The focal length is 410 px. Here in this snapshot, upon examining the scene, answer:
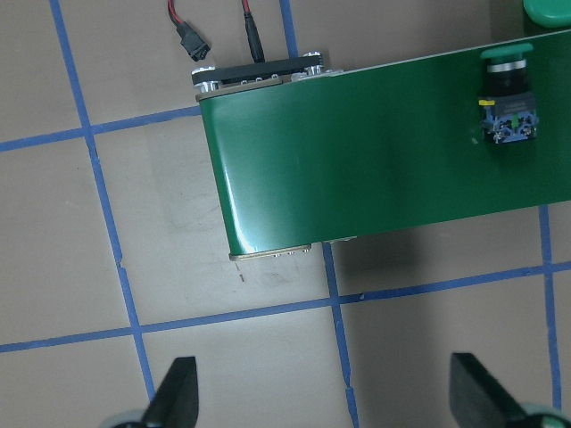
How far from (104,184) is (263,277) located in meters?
0.209

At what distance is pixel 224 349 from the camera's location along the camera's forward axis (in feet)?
1.626

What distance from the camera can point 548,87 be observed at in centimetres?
36.7

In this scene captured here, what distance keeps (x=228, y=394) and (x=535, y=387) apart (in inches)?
14.39

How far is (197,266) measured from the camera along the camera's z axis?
48.0 cm

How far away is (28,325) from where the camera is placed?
1.646 ft

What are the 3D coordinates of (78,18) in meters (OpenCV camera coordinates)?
(-0.222, -0.210, 0.437)

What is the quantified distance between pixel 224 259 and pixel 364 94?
237 millimetres

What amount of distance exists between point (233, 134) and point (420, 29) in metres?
0.225

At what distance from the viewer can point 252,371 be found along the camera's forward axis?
499mm

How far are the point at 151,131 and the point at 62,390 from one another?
342 mm

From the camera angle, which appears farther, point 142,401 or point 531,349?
point 142,401

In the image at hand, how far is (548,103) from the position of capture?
1.211 ft

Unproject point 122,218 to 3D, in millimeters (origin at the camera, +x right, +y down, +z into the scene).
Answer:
(-189, 4, 474)

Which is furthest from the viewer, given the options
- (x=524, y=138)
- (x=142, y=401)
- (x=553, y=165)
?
(x=142, y=401)

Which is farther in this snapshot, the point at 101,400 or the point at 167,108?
the point at 101,400

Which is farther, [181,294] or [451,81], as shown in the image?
[181,294]

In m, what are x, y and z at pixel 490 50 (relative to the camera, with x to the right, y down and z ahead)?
(0.177, -0.145, 0.361)

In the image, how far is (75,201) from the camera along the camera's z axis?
18.59 inches

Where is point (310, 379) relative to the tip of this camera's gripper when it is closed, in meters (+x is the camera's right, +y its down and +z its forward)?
(0.015, 0.140, 0.337)

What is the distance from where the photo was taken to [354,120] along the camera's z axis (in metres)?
0.376

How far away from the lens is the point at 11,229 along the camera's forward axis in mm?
481

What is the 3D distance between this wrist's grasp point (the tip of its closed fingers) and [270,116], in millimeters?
265

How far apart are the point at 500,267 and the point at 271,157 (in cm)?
29.0

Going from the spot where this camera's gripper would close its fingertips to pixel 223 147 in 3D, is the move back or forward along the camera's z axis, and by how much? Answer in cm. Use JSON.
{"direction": "forward", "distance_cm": 22.3}

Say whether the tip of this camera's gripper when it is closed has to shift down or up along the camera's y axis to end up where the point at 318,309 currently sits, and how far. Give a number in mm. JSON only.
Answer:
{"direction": "down", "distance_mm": 52}

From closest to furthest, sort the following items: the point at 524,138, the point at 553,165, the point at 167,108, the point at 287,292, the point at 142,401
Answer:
the point at 524,138 → the point at 553,165 → the point at 167,108 → the point at 287,292 → the point at 142,401
